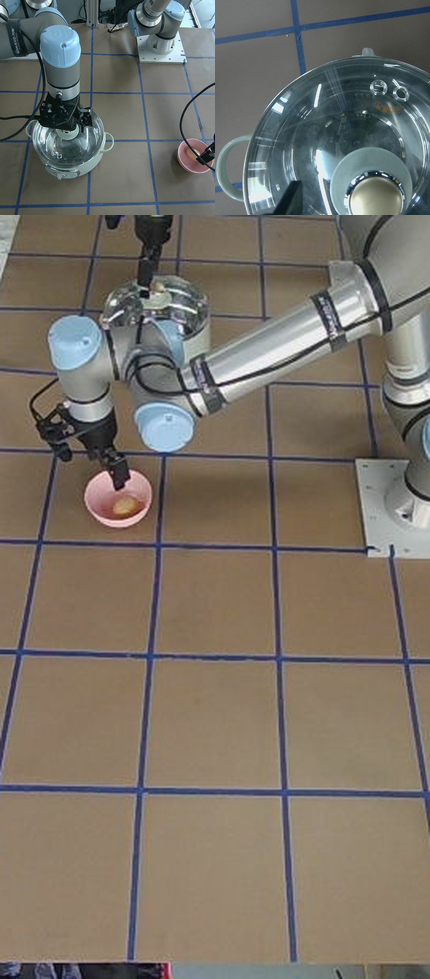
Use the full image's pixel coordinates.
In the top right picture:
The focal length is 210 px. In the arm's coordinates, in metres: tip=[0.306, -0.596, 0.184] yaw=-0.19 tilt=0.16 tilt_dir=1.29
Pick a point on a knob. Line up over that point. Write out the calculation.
Knob: at (376, 199)
Going straight down, the gripper lands at: (363, 183)
Offset right in the image: about 0.006 m
Offset up in the image: about -0.004 m
Image right, in the arm's axes = (cos(yaw), sin(yaw)) = (cos(-0.19), sin(-0.19)) = (0.982, -0.189)
Image up, in the arm's axes = (-sin(yaw), cos(yaw)) = (0.189, 0.982)
Move = offset right * image right + offset up * image up = 0.006 * (0.982, -0.189) + (-0.004) * (0.189, 0.982) = (0.005, -0.005) m
Target = tip + move = (0.306, -0.596) + (0.005, -0.005) = (0.311, -0.601) m
Distance to move = sqrt(0.005^2 + (-0.005)^2) = 0.007 m
Lined up before the move (within 0.02 m)? 0.007 < 0.02, so yes
